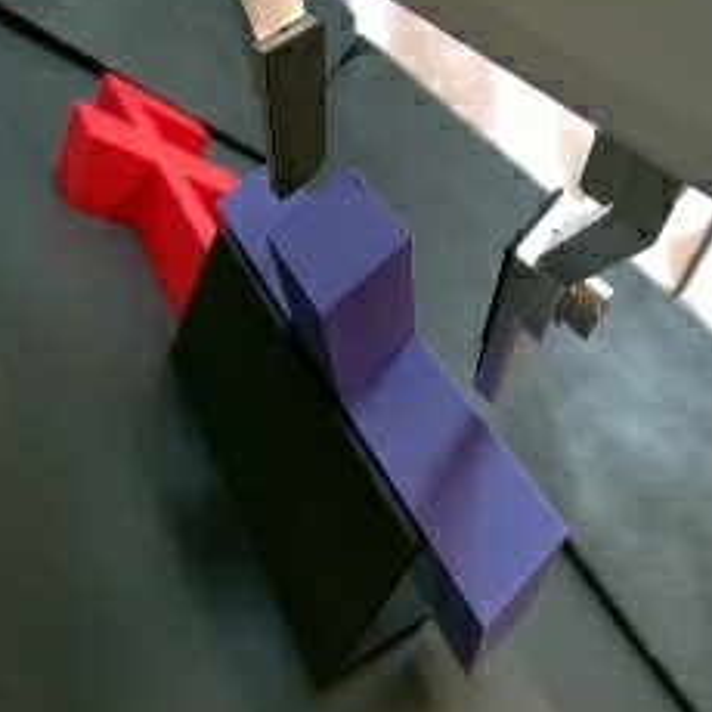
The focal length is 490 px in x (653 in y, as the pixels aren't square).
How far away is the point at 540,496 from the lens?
13.0 cm

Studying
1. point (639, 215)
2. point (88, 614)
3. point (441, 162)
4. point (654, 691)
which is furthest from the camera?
point (441, 162)

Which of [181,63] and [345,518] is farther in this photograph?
[181,63]

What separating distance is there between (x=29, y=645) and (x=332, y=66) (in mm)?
584

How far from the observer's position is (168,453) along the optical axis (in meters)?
0.17

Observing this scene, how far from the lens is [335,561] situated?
0.14 meters

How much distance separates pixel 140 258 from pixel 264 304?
0.11 meters

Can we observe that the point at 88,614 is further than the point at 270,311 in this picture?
No

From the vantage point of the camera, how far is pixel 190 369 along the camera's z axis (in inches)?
7.66

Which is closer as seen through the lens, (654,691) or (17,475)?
(17,475)

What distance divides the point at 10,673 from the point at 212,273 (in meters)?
0.12

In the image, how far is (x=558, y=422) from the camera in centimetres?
35.8

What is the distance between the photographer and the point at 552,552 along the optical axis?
0.12m

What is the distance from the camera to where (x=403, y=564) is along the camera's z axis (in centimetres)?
13.0

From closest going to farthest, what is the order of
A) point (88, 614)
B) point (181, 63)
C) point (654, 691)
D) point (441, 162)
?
point (88, 614)
point (654, 691)
point (181, 63)
point (441, 162)

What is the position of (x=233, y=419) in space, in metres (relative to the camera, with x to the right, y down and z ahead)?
(-0.044, 0.017, 0.176)

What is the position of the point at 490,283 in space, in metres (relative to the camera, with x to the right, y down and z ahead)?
(0.118, -0.048, 0.423)

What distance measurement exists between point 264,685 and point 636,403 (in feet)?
1.08

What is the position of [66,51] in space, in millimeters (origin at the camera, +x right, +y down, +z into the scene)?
(-221, -175, 367)

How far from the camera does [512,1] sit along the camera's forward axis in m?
0.06

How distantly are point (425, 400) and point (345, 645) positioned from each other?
58 millimetres

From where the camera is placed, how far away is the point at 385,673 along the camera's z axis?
162 millimetres

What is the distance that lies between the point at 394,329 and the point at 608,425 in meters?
0.27
